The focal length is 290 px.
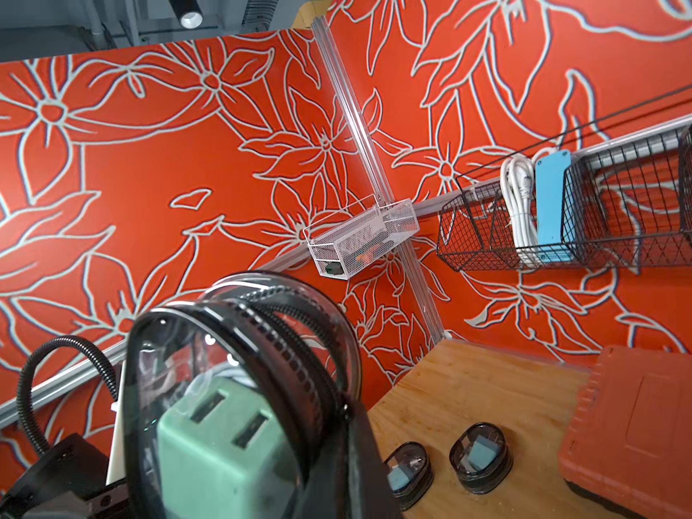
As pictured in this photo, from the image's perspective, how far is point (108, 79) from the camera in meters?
0.566

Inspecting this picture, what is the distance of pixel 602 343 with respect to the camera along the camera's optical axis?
56.9cm

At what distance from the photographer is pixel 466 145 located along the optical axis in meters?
0.612

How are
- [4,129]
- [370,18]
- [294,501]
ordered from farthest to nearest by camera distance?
[370,18]
[4,129]
[294,501]

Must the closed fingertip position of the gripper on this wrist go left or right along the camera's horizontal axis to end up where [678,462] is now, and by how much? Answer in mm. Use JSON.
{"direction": "right", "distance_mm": 396}

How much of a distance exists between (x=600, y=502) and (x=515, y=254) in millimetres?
324

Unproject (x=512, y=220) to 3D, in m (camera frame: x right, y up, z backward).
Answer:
(0.277, 0.061, -0.479)

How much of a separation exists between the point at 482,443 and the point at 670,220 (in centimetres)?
43.1

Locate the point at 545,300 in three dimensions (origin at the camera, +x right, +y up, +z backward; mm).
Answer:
(435, -83, -630)

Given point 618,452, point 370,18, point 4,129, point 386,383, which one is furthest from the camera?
point 386,383

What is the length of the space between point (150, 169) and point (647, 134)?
825 mm

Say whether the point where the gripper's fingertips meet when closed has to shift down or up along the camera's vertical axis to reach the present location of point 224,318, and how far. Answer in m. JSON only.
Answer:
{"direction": "up", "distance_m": 0.032}

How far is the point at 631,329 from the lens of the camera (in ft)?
1.707

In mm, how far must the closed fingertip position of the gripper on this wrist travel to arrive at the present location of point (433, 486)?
548

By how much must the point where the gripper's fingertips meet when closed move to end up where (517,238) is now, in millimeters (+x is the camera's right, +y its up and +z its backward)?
(275, 80, -368)

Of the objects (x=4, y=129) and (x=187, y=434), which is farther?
(x=4, y=129)

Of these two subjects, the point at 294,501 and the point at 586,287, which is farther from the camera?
the point at 586,287

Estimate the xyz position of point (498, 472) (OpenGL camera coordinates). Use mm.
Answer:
(244, -317, -469)

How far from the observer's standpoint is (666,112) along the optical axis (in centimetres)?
37.4

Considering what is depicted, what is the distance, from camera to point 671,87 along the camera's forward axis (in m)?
0.360

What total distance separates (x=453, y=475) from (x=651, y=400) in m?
0.318

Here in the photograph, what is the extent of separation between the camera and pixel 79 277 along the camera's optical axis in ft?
1.750

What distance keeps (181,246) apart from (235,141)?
25.5 cm

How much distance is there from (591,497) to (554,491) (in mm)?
46

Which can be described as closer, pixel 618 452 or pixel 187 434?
pixel 187 434

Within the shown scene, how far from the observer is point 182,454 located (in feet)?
0.286

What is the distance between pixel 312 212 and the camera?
2.514 ft
